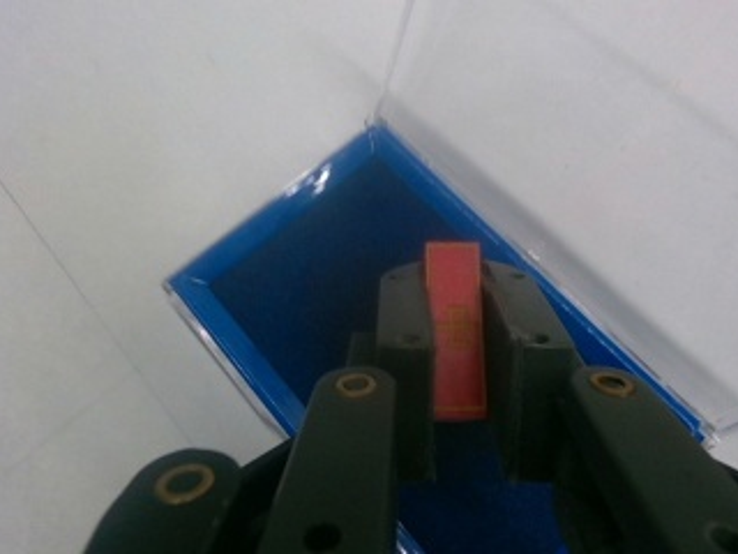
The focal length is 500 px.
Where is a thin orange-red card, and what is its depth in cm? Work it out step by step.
Pixel: (455, 331)
Opposite edges: (451, 242), (457, 418)
Size in the image = √((457 - 451)² + (418 - 242)²) = 176 px
Real size ≈ 3.6 cm
Depth = focal length · real size / size in the image = 500 · 3.6 / 176 = 10.2 cm
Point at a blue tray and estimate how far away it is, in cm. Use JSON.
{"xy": [266, 261], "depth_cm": 14.9}
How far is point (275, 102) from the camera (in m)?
0.188
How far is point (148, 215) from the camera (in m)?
0.172
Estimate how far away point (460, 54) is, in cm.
19.5
